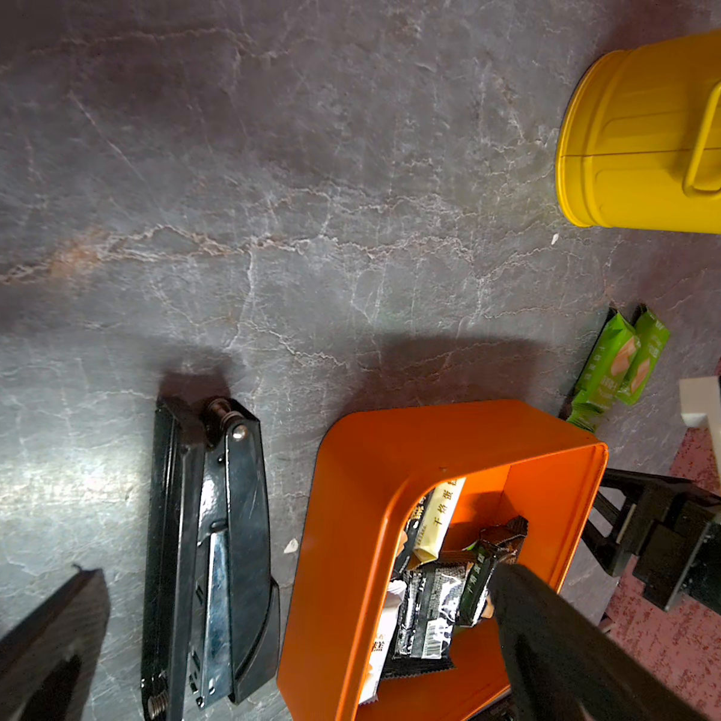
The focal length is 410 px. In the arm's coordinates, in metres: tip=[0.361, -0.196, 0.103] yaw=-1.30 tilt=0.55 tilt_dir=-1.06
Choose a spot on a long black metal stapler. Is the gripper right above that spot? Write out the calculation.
Long black metal stapler: at (211, 644)
Spot straight below the gripper: (210, 451)
Error right in the picture ≈ -0.006 m
Error up in the picture ≈ -0.092 m
Picture right, in the arm's axes = (cos(yaw), sin(yaw)) = (cos(-1.30), sin(-1.30)) = (0.267, -0.964)
Picture up, in the arm's axes = (-sin(yaw), cos(yaw)) = (0.964, 0.267)
Move = error right · picture right + error up · picture up = -0.006 · (0.267, -0.964) + (-0.092) · (0.964, 0.267) = (-0.090, -0.019) m
Target = tip + move = (0.361, -0.196) + (-0.090, -0.019) = (0.271, -0.215) m
Length of the move = √((-0.090)² + (-0.019)²) = 0.092 m
Lined up (within 0.02 m)? 0.092 ≥ 0.02, so no
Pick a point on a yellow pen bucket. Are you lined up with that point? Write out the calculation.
Yellow pen bucket: at (720, 131)
Spot straight below the gripper: (210, 451)
Error right in the picture ≈ 0.219 m
Error up in the picture ≈ 0.106 m
Picture right, in the arm's axes = (cos(yaw), sin(yaw)) = (cos(-1.30), sin(-1.30)) = (0.267, -0.964)
Picture up, in the arm's axes = (-sin(yaw), cos(yaw)) = (0.964, 0.267)
Move = error right · picture right + error up · picture up = 0.219 · (0.267, -0.964) + 0.106 · (0.964, 0.267) = (0.161, -0.183) m
Target = tip + move = (0.361, -0.196) + (0.161, -0.183) = (0.522, -0.379) m
Length of the move = √(0.161² + (-0.183)²) = 0.244 m
Lined up (within 0.02 m)? 0.244 ≥ 0.02, so no
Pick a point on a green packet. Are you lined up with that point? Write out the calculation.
Green packet: at (651, 331)
Spot straight below the gripper: (210, 451)
Error right in the picture ≈ 0.391 m
Error up in the picture ≈ -0.018 m, ignoring height (the point only appears above the landing spot because of the viewpoint)
Picture right, in the arm's axes = (cos(yaw), sin(yaw)) = (cos(-1.30), sin(-1.30)) = (0.267, -0.964)
Picture up, in the arm's axes = (-sin(yaw), cos(yaw)) = (0.964, 0.267)
Move = error right · picture right + error up · picture up = 0.391 · (0.267, -0.964) + (-0.018) · (0.964, 0.267) = (0.087, -0.382) m
Target = tip + move = (0.361, -0.196) + (0.087, -0.382) = (0.448, -0.578) m
Length of the move = √(0.087² + (-0.382)²) = 0.392 m
Lined up (within 0.02 m)? 0.392 ≥ 0.02, so no
